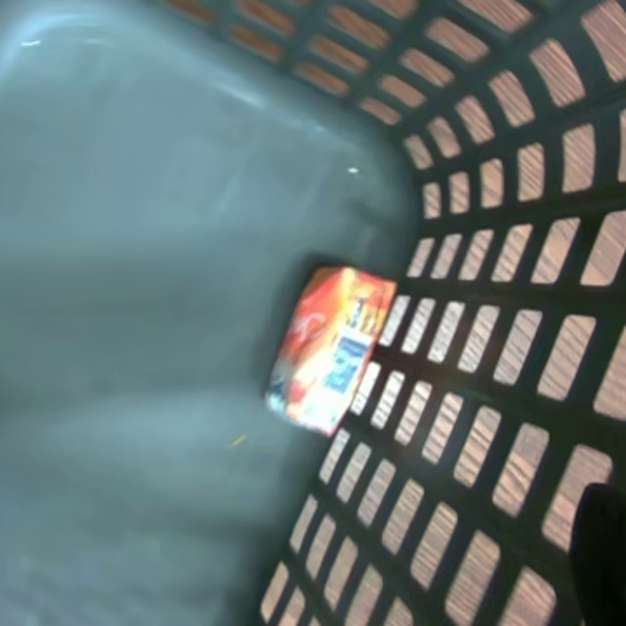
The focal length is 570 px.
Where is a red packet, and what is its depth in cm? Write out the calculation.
Location: (343, 306)
Edge pixels: (295, 423), (357, 272)
Apparent size = sqrt((357 - 295)^2 + (423 - 272)^2) = 163 px
Real size: about 7.1 cm
Depth = focal length * real size / apparent size = 570 * 7.1 / 163 = 24.8 cm
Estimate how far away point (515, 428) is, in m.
0.18
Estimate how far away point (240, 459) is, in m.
0.29
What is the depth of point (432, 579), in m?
0.18
